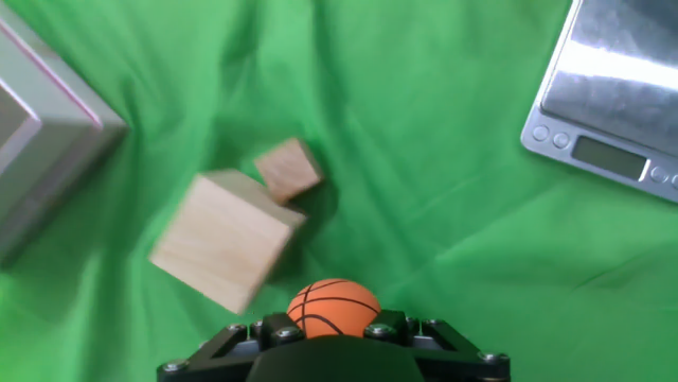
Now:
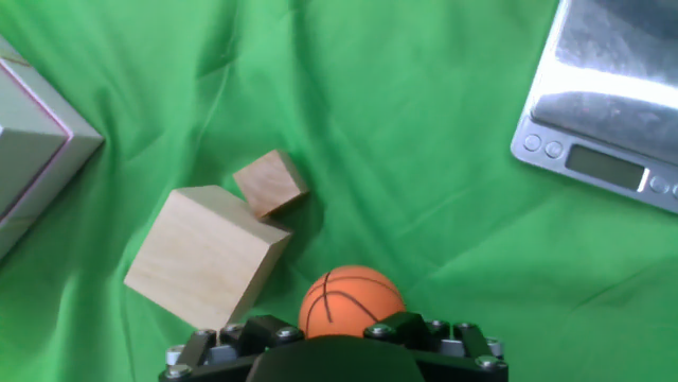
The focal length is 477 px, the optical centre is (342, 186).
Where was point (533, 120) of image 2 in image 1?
[542, 112]
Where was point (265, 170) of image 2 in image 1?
[285, 157]
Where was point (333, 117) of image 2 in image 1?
[349, 106]
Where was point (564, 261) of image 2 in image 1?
[567, 247]
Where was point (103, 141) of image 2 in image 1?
[127, 127]
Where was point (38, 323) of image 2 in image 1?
[64, 299]
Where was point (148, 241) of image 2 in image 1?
[176, 222]
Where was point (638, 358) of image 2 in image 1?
[635, 339]
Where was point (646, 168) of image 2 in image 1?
[648, 159]
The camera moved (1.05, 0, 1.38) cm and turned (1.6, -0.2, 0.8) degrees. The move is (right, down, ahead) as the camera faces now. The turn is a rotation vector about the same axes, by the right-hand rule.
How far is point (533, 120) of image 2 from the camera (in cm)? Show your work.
Same point in image 1: (542, 112)
Lens distortion: small
Without the rotation = (542, 112) rotated by (-1.6, 0.2, -0.8) degrees = (542, 123)
Shift in x = 542 - 533 = 9 px, too small to triangulate
Estimated depth ≈ 27.7 cm
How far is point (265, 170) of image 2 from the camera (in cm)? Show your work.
Same point in image 1: (285, 157)
Lens distortion: small
Without the rotation = (285, 157) rotated by (-1.6, 0.2, -0.8) degrees = (286, 171)
Shift in x = 286 - 265 = 21 px
Pixels from centre = 286 - 342 = -56 px
Depth = (focal length · move right - pixels from centre · move ahead) / shift = (477 · 1.05 - (-56) · 1.38) / 21 = (500.85 - (-77.28)) / 21 = 578.13 / 21 = 27.5 cm
